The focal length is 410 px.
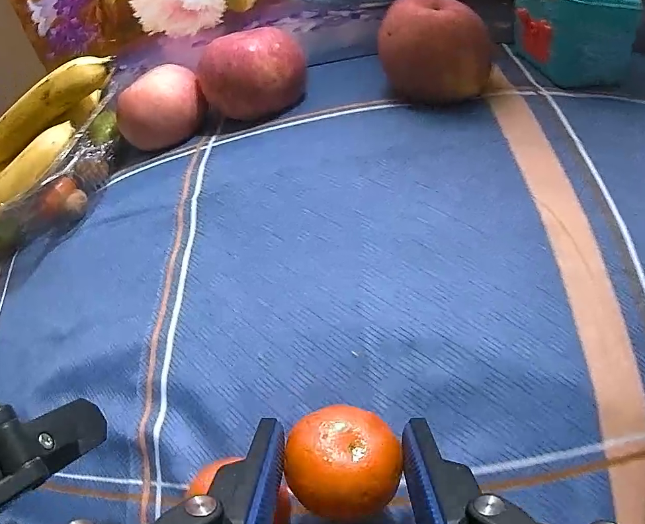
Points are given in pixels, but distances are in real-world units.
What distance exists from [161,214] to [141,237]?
0.020 metres

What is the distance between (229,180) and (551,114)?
215mm

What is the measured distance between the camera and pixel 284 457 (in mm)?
110

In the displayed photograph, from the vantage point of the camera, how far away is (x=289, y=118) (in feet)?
0.911

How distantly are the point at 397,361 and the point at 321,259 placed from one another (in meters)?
0.065

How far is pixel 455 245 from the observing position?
186 millimetres

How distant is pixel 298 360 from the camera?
0.174 m

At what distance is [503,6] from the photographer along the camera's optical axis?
268 millimetres

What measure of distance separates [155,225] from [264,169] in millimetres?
79

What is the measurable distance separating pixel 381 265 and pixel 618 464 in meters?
0.139

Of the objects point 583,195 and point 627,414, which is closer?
point 627,414

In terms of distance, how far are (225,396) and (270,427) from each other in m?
0.073

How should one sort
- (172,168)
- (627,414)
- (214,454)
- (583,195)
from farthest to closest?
(172,168)
(583,195)
(214,454)
(627,414)

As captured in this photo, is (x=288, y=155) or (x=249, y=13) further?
(x=249, y=13)

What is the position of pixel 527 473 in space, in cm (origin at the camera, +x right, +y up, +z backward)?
(7.8, -7.7, -12.3)

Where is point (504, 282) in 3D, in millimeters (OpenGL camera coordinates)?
(81, -7, -169)

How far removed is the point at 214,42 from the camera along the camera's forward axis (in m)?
0.264

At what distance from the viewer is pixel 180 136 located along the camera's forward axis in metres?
0.292

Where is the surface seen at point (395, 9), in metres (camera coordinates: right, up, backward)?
(0.044, 0.165, -0.222)

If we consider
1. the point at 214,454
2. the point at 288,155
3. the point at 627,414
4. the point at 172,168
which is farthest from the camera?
the point at 172,168

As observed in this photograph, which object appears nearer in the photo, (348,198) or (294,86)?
(348,198)

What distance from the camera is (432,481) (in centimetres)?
7.8

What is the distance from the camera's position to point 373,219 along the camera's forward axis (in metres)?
0.206
